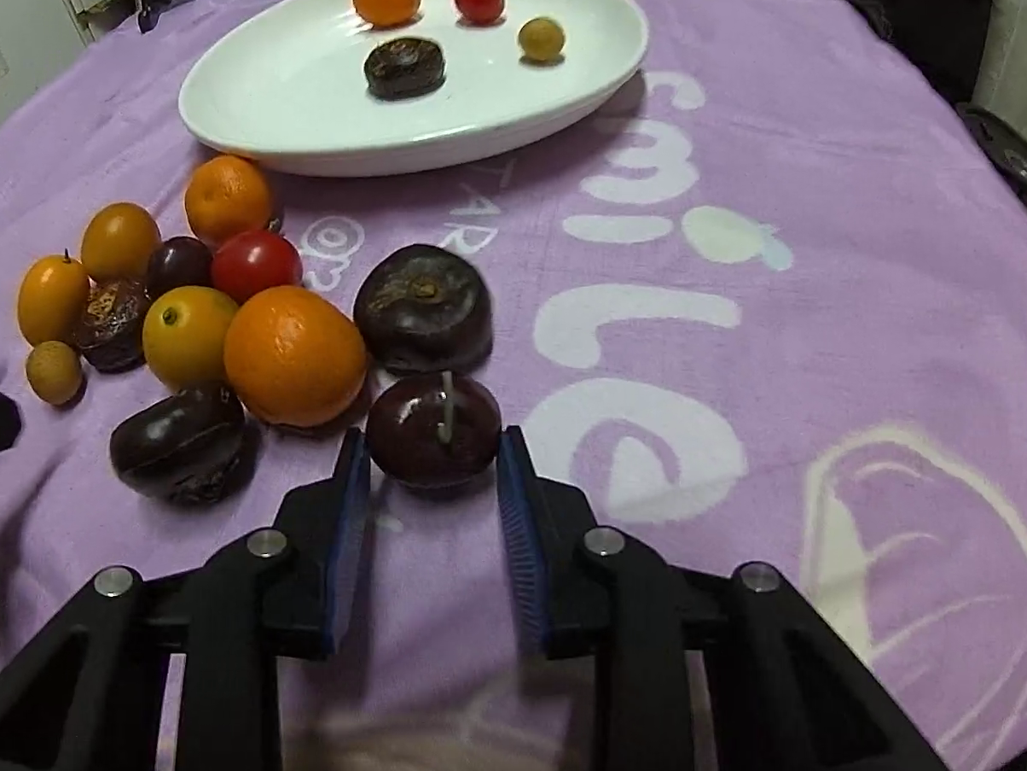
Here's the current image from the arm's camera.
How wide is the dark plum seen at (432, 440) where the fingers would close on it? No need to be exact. 31 millimetres.
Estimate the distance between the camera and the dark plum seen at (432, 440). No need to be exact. 112 millimetres.
